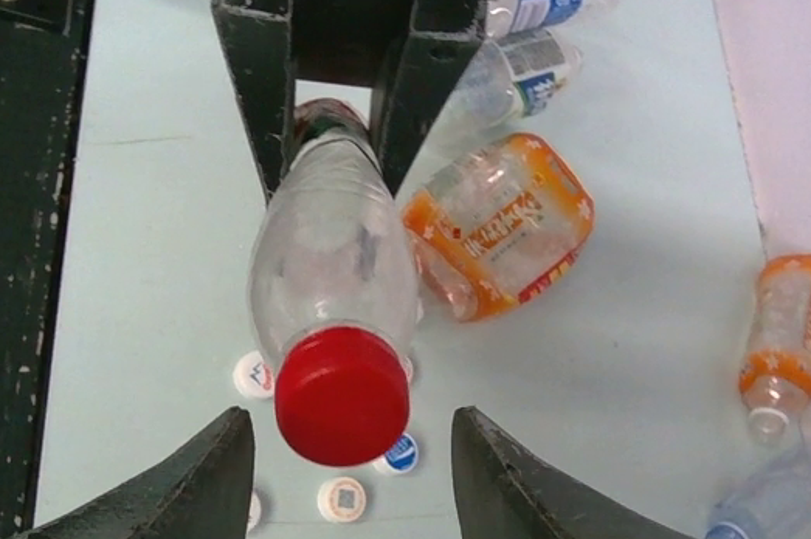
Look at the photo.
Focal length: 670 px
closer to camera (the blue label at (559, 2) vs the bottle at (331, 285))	bottle
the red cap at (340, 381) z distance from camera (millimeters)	146
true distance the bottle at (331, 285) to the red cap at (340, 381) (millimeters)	31
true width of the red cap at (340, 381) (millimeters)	30
